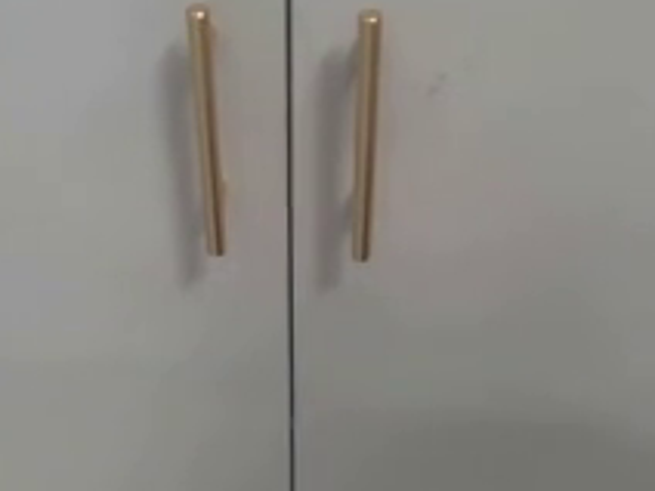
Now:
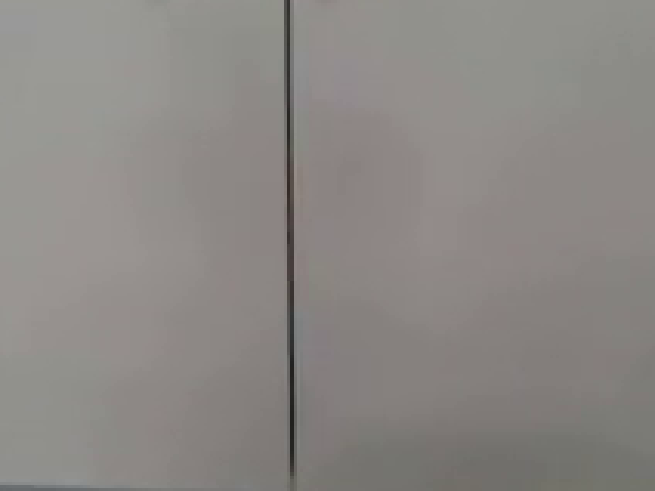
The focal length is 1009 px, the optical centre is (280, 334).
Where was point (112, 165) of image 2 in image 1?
[146, 395]
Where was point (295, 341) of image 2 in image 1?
out of view
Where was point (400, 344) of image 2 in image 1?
out of view
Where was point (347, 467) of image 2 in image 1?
out of view
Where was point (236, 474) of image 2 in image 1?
out of view
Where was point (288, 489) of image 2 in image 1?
out of view
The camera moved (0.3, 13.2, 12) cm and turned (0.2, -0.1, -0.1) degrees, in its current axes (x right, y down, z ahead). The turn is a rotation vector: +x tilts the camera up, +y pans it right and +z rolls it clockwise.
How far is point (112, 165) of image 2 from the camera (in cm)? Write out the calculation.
Same point in image 1: (146, 395)
Lens distortion: small
Without the rotation = (146, 395) rotated by (-0.2, 0.1, 0.1) degrees = (148, 398)
Disparity in y = 398 - 165 = 233 px
Pixels from centre = 398 - 334 = 64 px
Depth = (focal length * move down - pixels from centre * move ahead) / disparity = (1009 * 13.2 - 64 * 12) / 233 = (13318.8 - 768) / 233 = 12550.8 / 233 = 53.9 cm
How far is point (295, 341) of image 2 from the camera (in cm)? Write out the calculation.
Same point in image 1: out of view, so can't triangulate
Depth ~ 61.8 cm
